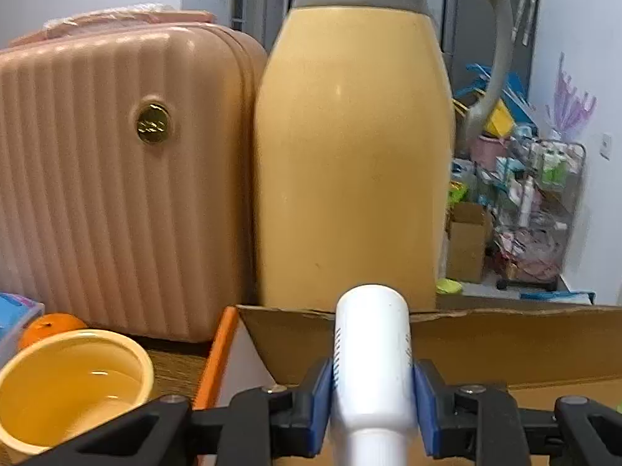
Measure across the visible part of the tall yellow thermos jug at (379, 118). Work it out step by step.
Physical size: about 13.4 cm
Edge pixels: (256, 99), (455, 131)
Size in the image = sqrt((455 - 256)^2 + (131 - 99)^2) = 202 px
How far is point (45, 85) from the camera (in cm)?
24.3
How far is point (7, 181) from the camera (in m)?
0.272
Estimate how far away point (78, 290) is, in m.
0.312
